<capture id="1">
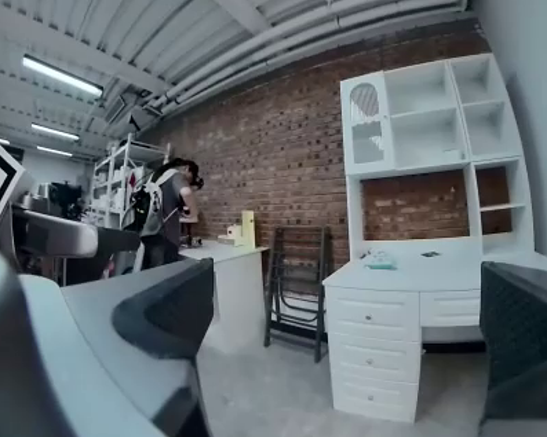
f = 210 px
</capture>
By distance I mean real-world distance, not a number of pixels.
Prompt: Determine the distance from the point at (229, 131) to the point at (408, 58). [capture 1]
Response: 1.97 m.

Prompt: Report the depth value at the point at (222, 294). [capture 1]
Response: 1.56 m.

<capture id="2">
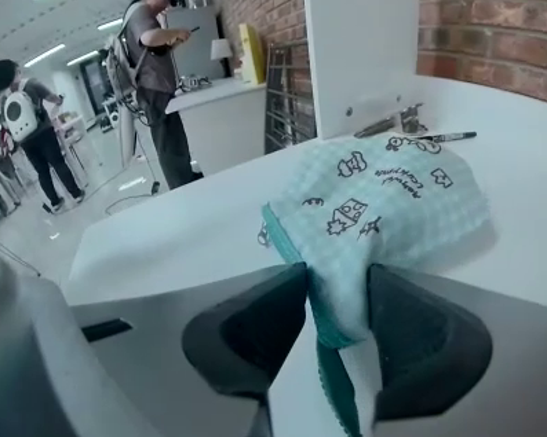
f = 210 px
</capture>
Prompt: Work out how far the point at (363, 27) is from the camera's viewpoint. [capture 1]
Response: 1.12 m.

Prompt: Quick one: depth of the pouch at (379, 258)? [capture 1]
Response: 0.99 m.

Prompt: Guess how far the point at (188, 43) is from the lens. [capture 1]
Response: 1.94 m.

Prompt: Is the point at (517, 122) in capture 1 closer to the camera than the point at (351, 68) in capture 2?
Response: No.

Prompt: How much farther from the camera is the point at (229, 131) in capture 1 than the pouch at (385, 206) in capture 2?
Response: 2.18 m.

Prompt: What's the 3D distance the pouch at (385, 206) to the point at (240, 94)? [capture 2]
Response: 1.10 m.

